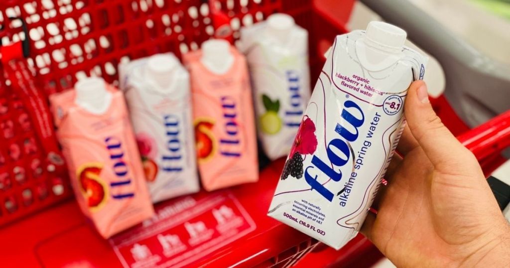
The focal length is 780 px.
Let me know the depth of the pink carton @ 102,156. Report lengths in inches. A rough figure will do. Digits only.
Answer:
33
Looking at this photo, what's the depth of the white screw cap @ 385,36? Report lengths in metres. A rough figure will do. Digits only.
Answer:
0.61
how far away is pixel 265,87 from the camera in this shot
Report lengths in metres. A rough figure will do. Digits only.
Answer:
0.93
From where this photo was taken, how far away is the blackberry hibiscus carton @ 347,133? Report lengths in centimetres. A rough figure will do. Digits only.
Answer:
63
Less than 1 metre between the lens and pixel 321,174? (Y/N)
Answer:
Y
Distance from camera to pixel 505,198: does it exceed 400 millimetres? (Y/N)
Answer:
Y
